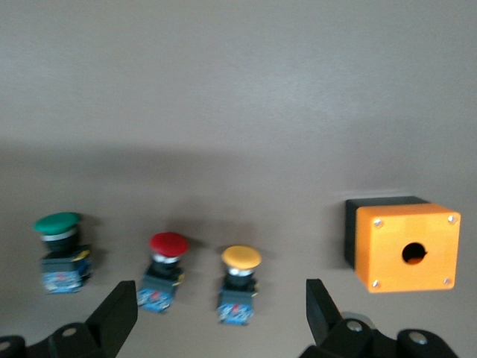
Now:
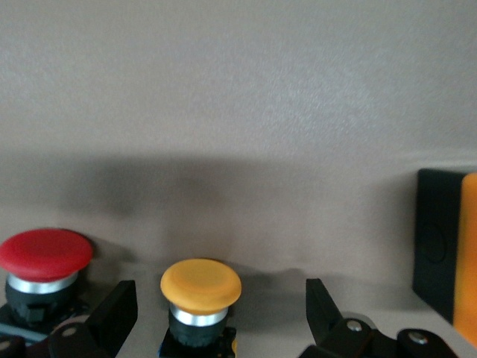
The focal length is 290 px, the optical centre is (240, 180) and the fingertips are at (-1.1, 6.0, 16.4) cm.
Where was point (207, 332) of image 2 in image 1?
[244, 279]
